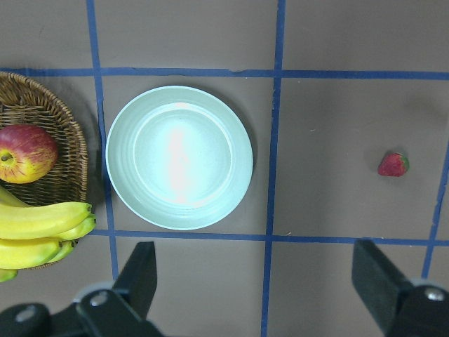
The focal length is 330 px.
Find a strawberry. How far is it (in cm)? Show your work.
Pixel: (395, 165)
Edges: (393, 175), (394, 153)
Apparent size = sqrt((394 - 393)**2 + (175 - 153)**2) = 22 px
Actual size ~ 3.0 cm
Depth = focal length * actual size / apparent size = 330 * 3.0 / 22 = 45.0 cm
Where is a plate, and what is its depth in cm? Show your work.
Pixel: (179, 152)
Edges: (106, 157), (252, 157)
Apparent size = 252 - 106 = 146 px
Actual size ~ 19.7 cm
Depth = focal length * actual size / apparent size = 330 * 19.7 / 146 = 44.5 cm
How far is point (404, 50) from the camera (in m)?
0.414
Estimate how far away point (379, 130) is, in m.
0.442
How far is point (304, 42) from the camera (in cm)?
41.6
